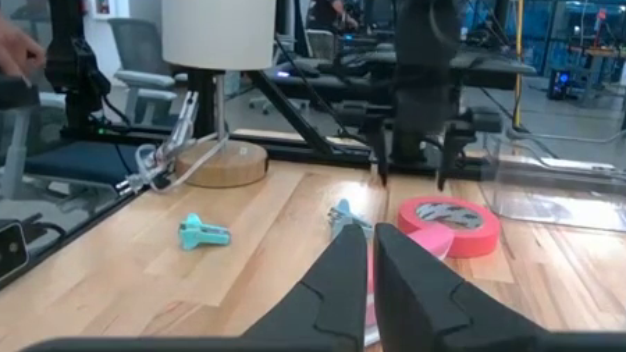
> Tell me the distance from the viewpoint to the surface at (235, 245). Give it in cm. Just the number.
50.3
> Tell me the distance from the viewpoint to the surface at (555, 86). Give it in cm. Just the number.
536.9
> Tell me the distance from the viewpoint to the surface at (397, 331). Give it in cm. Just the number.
8.1
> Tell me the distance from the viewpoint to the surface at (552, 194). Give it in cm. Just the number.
60.5
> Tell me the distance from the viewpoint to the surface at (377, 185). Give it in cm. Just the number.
69.3
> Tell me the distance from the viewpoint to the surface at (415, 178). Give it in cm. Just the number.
73.2
